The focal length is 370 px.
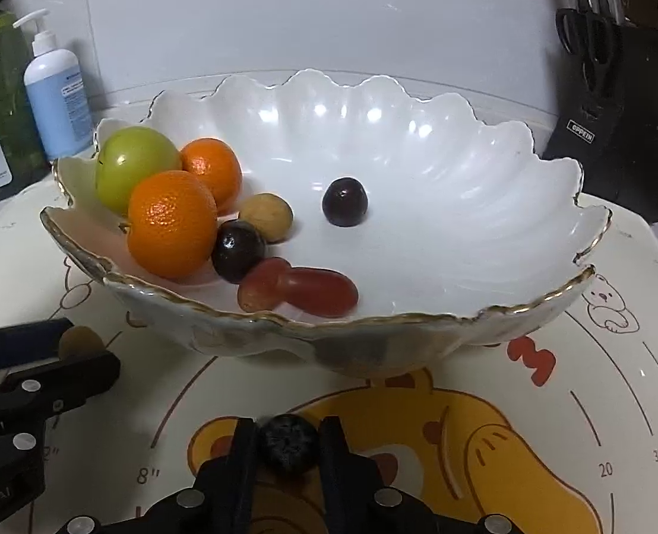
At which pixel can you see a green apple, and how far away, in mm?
(133, 174), 152 mm

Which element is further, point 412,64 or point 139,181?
point 412,64

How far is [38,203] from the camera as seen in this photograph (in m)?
0.257

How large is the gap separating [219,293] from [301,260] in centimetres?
4.9

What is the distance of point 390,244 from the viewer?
0.207 meters

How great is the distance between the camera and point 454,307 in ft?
0.519

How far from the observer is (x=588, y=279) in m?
0.088

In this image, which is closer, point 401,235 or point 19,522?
point 19,522

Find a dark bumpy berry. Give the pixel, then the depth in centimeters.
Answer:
(289, 442), 10.6 centimeters

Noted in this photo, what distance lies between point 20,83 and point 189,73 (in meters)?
0.183

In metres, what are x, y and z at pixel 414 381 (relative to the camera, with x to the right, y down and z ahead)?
(0.036, 0.046, 0.143)

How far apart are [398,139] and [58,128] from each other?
322mm

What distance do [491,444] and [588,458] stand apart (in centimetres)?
5.4

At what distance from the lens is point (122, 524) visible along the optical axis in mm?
55

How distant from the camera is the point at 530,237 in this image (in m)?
0.177

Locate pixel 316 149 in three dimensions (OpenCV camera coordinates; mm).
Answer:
(-8, -94, 281)

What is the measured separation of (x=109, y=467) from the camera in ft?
0.334

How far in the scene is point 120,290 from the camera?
0.260 ft

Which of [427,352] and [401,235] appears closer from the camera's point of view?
[427,352]
